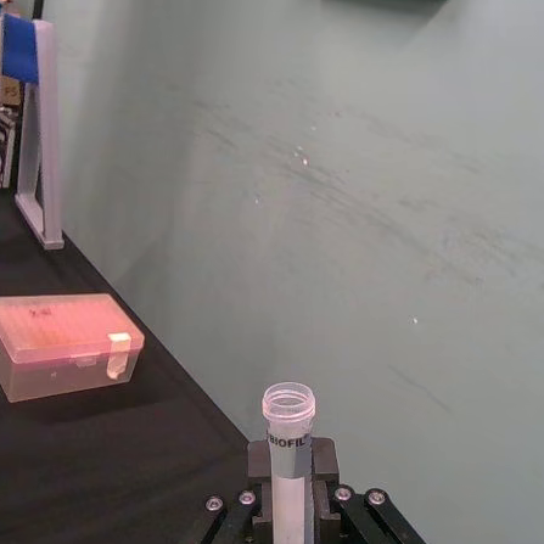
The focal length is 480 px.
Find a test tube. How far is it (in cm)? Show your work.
Position in the image: (289, 487)
Endpoints: (272, 467), (312, 467)
Apparent span = 312 - 272 = 40 px
Actual span ~ 1.3 cm
Distance = focal length * actual span / apparent span = 480 * 1.3 / 40 = 15.6 cm
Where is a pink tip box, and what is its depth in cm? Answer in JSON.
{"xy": [50, 346], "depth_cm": 38.8}
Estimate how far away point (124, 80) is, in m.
1.204
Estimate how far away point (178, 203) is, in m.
1.079
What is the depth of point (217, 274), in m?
1.001
